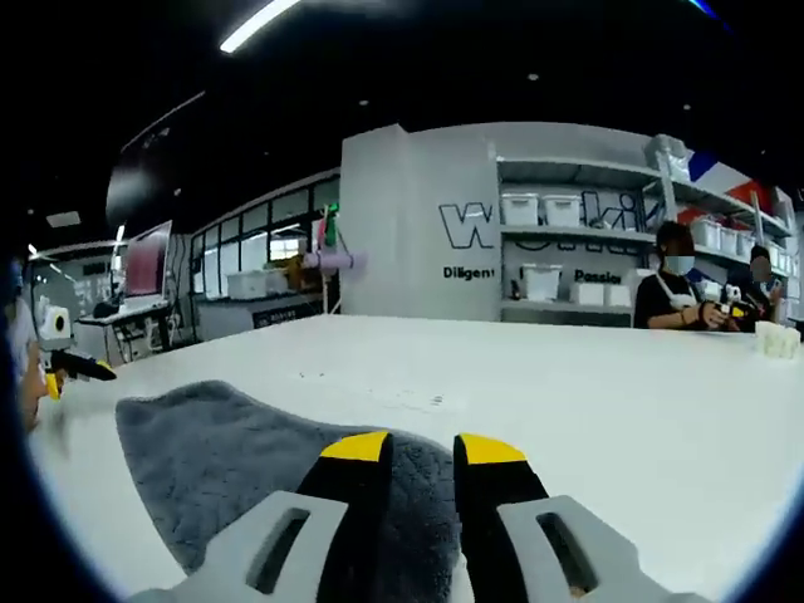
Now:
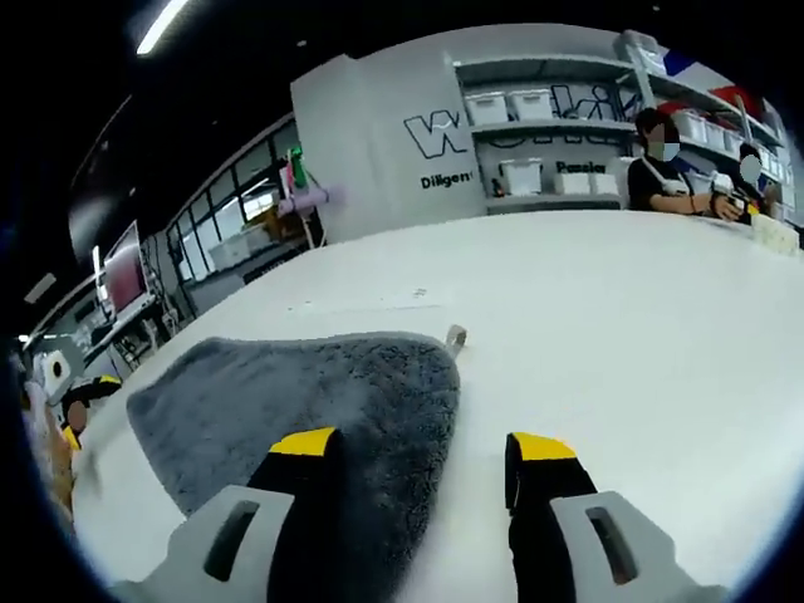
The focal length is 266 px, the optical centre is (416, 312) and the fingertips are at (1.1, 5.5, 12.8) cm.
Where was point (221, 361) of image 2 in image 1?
[230, 411]
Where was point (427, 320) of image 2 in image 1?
[442, 429]
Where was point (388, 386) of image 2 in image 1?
[411, 487]
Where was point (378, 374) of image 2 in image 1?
[402, 472]
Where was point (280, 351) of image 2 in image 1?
[298, 428]
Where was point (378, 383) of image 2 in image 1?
[401, 481]
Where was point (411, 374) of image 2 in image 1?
[432, 481]
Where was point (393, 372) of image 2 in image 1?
[417, 475]
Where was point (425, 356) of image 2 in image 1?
[443, 464]
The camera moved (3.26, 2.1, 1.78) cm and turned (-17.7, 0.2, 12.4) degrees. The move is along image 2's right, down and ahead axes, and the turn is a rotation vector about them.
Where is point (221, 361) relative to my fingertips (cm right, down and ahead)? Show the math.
Same point in image 1: (230, 411)
Lens distortion: too large to triangulate
Depth by eye ≈ 20.9 cm
Right of the camera ≈ -19.4 cm
Down from the camera ≈ 4.8 cm
From the fingertips = (right, down, depth) - fingertips = (-19.4, 4.8, 20.9) - (1.1, 5.5, 12.8) = (-20.5, -0.7, 8.1) cm
Between the fingers? no
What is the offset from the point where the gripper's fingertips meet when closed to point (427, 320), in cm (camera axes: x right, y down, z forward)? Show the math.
Same point in image 1: (442, 429)
Lens distortion: too large to triangulate
Depth by eye ≈ 27.4 cm
Right of the camera = (x - centre x) × depth / focal length = (427 - 416) × 27.4 / 266 = 1.1 cm
Down from the camera = (y - centre y) × depth / focal length = (320 - 312) × 27.4 / 266 = 0.8 cm
From the fingertips = (right, down, depth) - fingertips = (1.1, 0.8, 27.4) - (1.1, 5.5, 12.8) = (0.0, -4.7, 14.6) cm
Between the fingers? no
